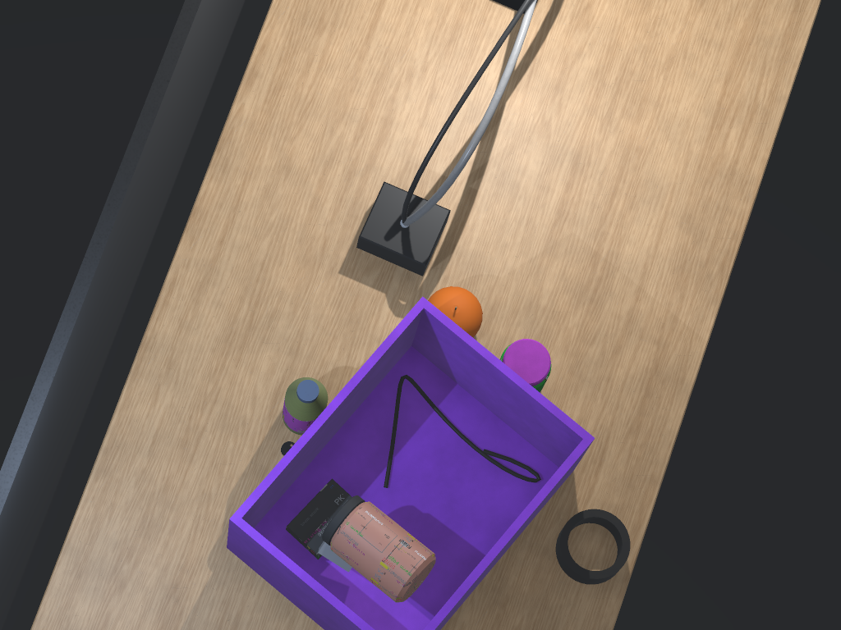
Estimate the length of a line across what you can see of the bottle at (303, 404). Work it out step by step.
Real size ≈ 5.6 cm
Endpoints: (286, 390), (317, 417)
Apparent size = √((317 - 286)² + (417 - 390)²) = 41 px
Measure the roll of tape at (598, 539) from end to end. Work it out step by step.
Real size ≈ 10.5 cm
Endpoints: (568, 576), (616, 518)
Apparent size = √((616 - 568)² + (576 - 518)²) = 75 px
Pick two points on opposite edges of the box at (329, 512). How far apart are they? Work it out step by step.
Real size ≈ 9.5 cm
Endpoints: (301, 543), (348, 493)
Apparent size = √((348 - 301)² + (543 - 493)²) = 69 px
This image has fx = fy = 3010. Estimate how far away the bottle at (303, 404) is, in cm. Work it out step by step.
Depth = focal length · real size / apparent size = 3010 · 5.6 / 41 = 411.1 cm
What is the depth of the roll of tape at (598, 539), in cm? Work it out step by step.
Depth = focal length · real size / apparent size = 3010 · 10.5 / 75 = 421.4 cm
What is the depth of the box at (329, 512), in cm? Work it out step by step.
Depth = focal length · real size / apparent size = 3010 · 9.5 / 69 = 414.4 cm
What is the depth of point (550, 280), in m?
4.30
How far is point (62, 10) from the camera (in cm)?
518.6
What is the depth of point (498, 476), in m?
4.22
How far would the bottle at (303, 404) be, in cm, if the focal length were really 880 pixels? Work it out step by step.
Depth = focal length · real size / apparent size = 880 · 5.6 / 41 = 120.2 cm
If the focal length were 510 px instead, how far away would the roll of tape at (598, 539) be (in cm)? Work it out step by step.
Depth = focal length · real size / apparent size = 510 · 10.5 / 75 = 71.4 cm
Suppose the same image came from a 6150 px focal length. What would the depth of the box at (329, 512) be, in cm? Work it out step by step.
Depth = focal length · real size / apparent size = 6150 · 9.5 / 69 = 846.7 cm
